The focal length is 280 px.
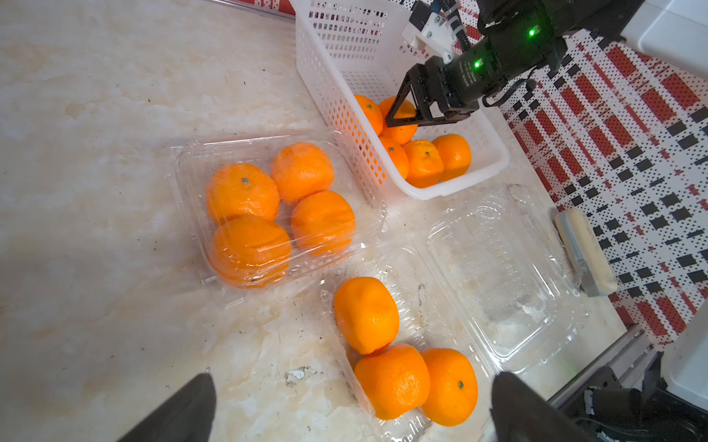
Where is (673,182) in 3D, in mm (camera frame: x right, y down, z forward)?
(621, -70, 560)

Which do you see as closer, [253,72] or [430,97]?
[430,97]

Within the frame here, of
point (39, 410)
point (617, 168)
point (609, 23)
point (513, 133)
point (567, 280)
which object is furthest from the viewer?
point (513, 133)

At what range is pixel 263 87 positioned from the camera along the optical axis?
1.434ft

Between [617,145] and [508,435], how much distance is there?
0.777 metres

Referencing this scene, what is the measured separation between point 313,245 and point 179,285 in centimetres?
13.4

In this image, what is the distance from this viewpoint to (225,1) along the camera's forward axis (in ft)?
1.615

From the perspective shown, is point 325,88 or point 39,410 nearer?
point 39,410

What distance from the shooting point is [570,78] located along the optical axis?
26.84 inches

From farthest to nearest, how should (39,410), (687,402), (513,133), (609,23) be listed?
1. (513,133)
2. (687,402)
3. (609,23)
4. (39,410)

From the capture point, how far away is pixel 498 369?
0.399m

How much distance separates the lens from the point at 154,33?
0.391m

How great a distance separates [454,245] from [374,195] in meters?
0.169

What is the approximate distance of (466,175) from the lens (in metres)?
0.387

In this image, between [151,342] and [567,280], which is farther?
[567,280]

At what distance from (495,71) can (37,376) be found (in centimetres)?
49.8

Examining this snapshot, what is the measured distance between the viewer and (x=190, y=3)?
44.7 cm

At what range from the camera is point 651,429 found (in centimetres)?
33.8

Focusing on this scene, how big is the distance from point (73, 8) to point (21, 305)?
0.345 meters

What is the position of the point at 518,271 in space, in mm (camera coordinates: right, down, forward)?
(294, 85, 513)

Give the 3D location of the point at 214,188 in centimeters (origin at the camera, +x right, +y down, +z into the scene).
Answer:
(-13.9, -3.0, 28.4)

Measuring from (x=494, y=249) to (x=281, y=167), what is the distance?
0.396 metres

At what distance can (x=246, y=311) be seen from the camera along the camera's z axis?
0.952 ft
